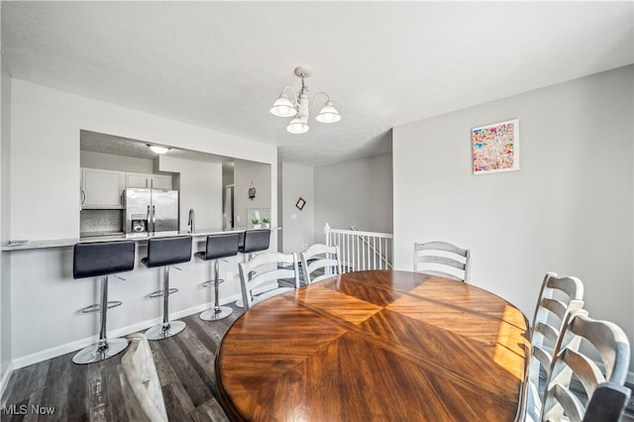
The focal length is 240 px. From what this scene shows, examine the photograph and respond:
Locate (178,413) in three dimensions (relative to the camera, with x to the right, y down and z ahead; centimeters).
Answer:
(-90, 132, 158)

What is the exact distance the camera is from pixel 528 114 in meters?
2.34

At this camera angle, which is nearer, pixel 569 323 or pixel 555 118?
pixel 569 323

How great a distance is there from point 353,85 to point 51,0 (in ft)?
6.50

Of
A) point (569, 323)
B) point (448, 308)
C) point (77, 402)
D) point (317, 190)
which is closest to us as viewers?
point (569, 323)

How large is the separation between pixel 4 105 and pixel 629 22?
4417 mm

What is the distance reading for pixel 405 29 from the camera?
5.04 feet

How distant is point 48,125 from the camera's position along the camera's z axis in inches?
87.0

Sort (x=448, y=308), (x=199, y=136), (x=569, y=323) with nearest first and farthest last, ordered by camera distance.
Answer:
(x=569, y=323) < (x=448, y=308) < (x=199, y=136)

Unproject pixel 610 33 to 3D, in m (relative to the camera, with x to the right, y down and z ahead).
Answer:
(1.94, -1.17, 1.60)

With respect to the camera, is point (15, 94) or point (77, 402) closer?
point (77, 402)

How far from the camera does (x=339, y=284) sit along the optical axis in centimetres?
175

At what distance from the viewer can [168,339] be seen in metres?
2.44

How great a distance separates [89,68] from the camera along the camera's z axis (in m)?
1.94

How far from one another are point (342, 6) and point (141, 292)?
10.5ft

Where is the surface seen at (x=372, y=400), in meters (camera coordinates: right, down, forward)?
(0.16, 0.54, 0.70)

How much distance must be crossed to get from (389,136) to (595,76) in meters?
2.08

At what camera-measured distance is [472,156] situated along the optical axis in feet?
8.77

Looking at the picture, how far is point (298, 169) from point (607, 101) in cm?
492

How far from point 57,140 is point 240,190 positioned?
9.24ft

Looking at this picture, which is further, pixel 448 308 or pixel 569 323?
pixel 448 308

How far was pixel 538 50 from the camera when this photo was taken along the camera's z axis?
1.76 meters

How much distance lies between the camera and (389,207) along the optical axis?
4.86 meters
